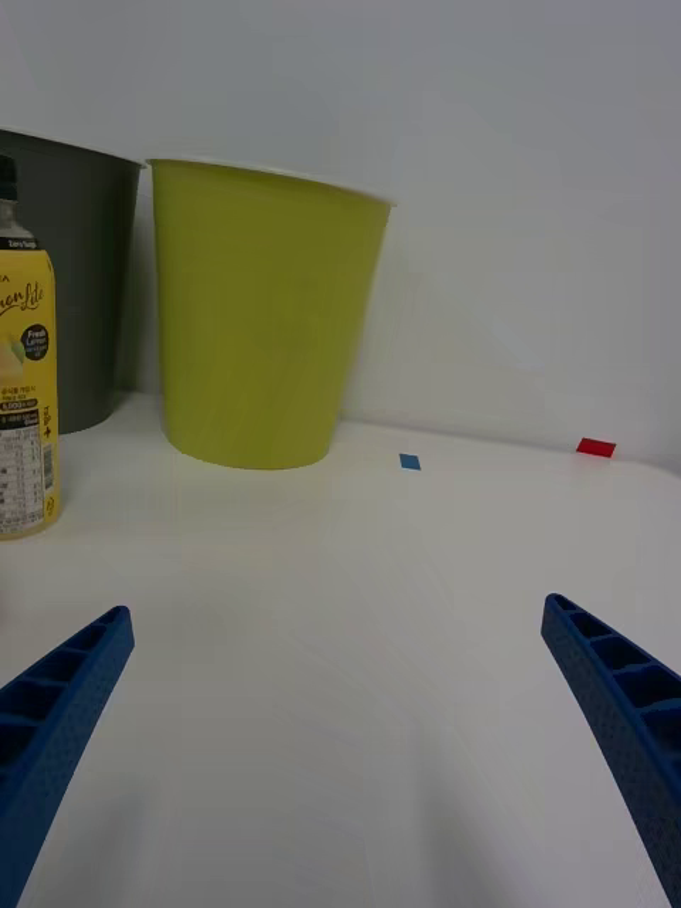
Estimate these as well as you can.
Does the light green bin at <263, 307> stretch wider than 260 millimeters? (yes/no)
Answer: No.
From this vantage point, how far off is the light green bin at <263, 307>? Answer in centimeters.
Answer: Its depth is about 41.6 centimeters.
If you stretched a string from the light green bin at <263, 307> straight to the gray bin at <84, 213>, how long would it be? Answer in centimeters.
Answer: Roughly 15.0 centimeters in a straight line.
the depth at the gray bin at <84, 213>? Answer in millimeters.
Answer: The camera is 410 millimeters from the gray bin at <84, 213>.
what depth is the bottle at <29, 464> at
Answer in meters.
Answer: It's about 0.313 meters away.
